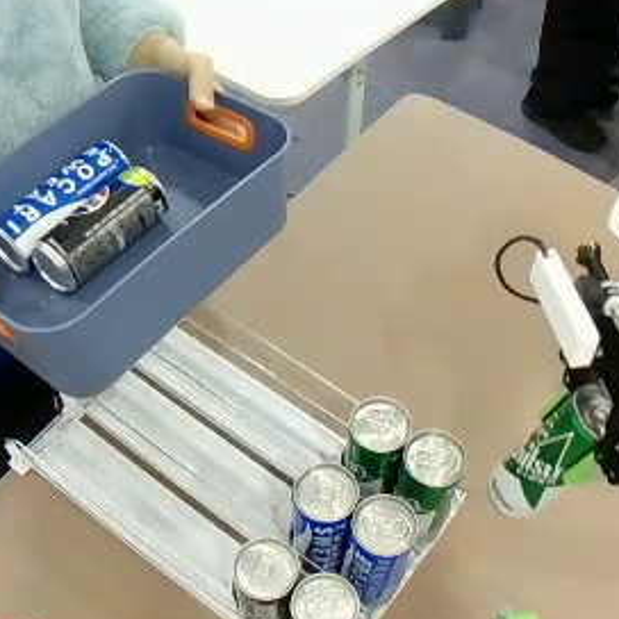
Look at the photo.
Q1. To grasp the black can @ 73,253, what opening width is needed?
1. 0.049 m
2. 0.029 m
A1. 1

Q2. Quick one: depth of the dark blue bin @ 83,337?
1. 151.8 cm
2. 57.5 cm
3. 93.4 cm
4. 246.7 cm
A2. 2

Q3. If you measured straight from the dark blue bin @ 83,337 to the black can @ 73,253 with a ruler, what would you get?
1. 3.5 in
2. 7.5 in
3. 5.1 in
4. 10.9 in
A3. 1

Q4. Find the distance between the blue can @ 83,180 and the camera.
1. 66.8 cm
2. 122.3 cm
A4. 1

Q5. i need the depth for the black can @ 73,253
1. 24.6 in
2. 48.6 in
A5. 1

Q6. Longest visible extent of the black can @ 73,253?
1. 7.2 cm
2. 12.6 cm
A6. 2

